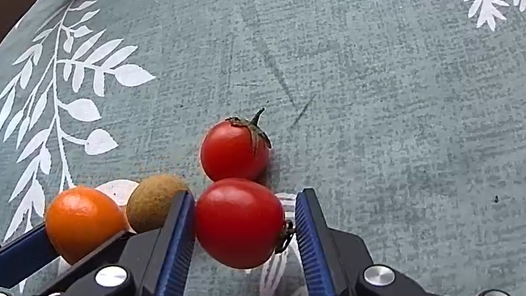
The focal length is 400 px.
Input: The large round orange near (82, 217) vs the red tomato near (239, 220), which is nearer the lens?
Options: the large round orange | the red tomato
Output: the red tomato
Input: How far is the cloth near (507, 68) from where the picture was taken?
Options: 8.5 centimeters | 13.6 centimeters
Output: 13.6 centimeters
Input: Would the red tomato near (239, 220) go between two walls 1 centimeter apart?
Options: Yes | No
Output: No
